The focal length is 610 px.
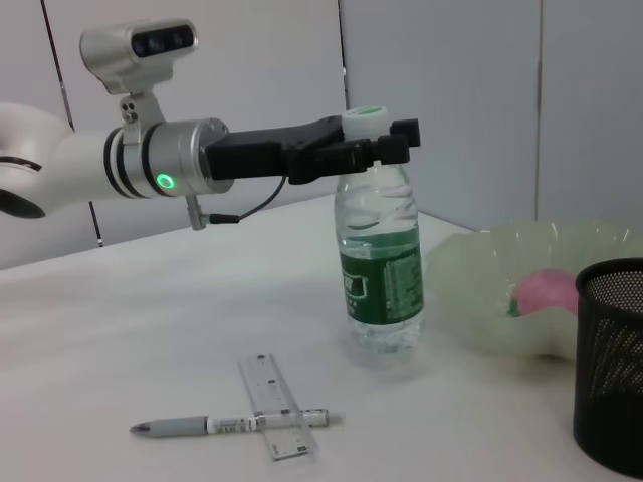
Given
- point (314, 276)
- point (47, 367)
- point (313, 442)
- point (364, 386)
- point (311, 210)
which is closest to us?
point (313, 442)

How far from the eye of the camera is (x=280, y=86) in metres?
0.909

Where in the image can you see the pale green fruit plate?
(483, 301)

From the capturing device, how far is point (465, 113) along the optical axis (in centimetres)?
72.0

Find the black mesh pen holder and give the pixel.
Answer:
(615,367)

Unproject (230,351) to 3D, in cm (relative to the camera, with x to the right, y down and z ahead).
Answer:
(-8.5, 9.5, 52.9)

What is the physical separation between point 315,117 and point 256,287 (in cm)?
38.5

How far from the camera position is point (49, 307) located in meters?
0.659

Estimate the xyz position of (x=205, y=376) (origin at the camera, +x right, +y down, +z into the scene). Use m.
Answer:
(-0.100, 0.109, 0.495)

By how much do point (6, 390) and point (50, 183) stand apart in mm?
175

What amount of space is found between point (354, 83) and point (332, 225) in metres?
0.244

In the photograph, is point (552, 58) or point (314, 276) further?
point (314, 276)

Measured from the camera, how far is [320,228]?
0.828 meters

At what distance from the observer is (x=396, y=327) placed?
44.8 cm

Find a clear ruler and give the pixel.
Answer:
(273, 406)

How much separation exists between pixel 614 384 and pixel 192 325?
1.244 feet

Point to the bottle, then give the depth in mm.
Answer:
(379, 263), 432 mm

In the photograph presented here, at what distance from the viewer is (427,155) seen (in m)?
0.808

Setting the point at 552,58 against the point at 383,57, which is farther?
the point at 383,57

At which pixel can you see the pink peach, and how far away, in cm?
(546, 289), 45.8 cm

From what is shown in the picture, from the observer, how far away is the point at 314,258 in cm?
72.0

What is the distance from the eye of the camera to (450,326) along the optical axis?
53.6cm
